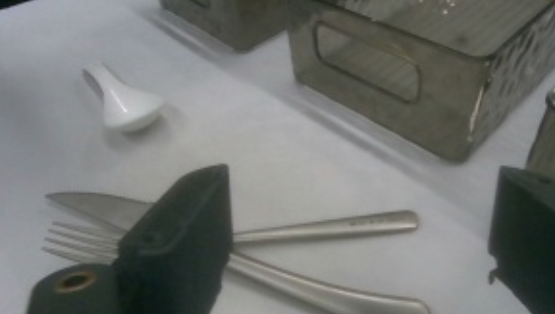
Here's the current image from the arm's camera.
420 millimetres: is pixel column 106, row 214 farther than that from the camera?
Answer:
nope
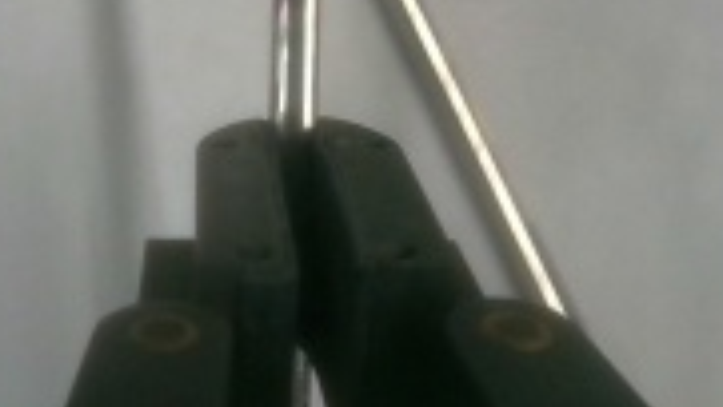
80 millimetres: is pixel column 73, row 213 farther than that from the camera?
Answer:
yep
